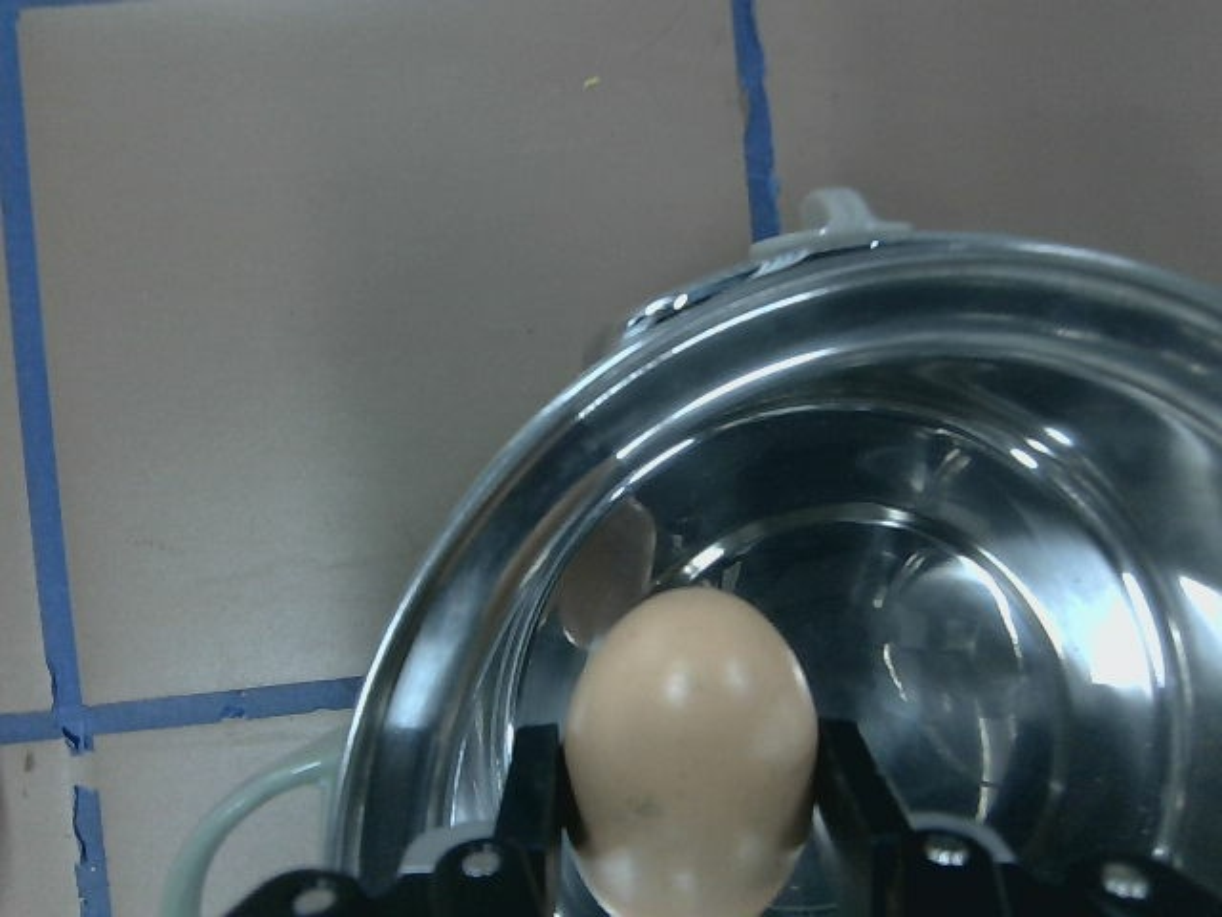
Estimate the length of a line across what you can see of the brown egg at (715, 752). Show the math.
Real size: about 4.1 cm
Edges: (566, 752), (814, 752)
Apparent size = 814 - 566 = 248 px
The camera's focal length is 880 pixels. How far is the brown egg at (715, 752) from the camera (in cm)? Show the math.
Distance from the camera = focal length * real size / apparent size = 880 * 4.1 / 248 = 14.5 cm
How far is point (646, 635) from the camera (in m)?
0.150
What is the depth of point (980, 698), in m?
0.251
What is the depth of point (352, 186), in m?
0.276
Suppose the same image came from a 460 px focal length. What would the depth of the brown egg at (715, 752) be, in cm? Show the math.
Distance from the camera = focal length * real size / apparent size = 460 * 4.1 / 248 = 7.6 cm
